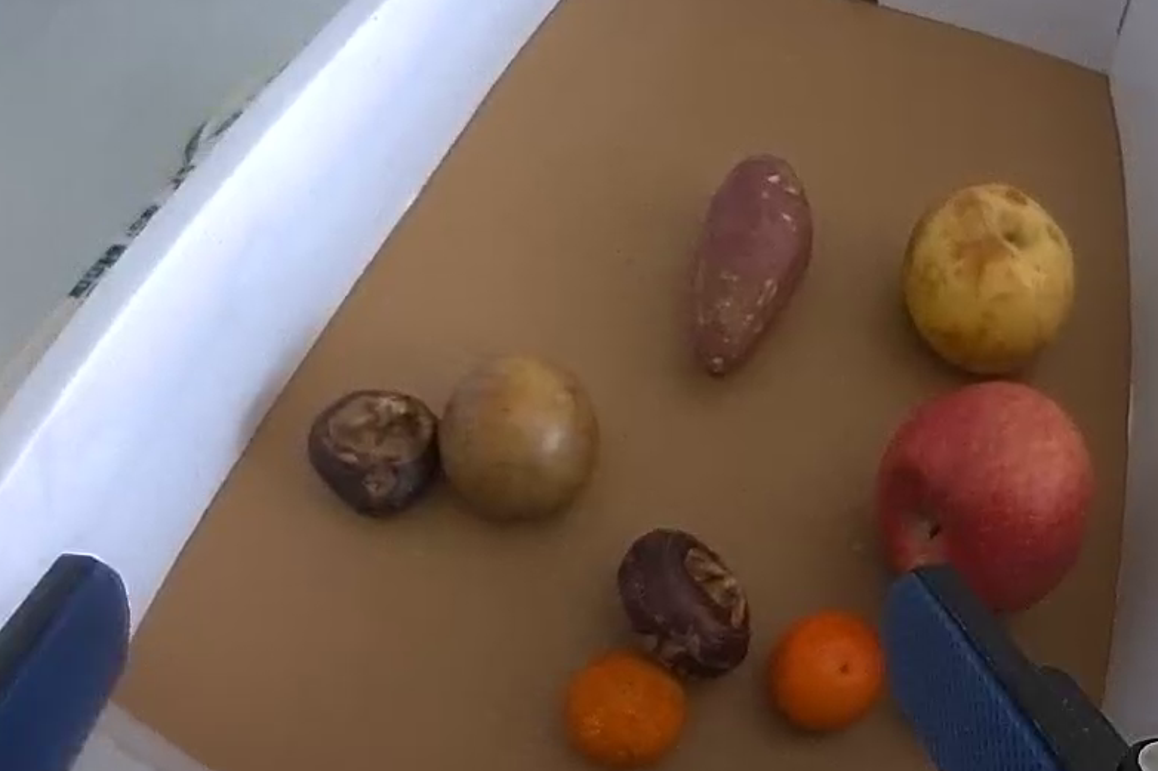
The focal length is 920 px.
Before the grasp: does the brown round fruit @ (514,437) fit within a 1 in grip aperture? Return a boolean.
false

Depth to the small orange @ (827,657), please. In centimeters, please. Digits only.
21.7

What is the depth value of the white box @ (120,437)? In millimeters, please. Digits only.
233

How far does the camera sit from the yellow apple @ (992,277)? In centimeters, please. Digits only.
26.1

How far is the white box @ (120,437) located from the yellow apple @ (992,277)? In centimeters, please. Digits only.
26.5

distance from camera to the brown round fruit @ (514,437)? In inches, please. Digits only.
10.0

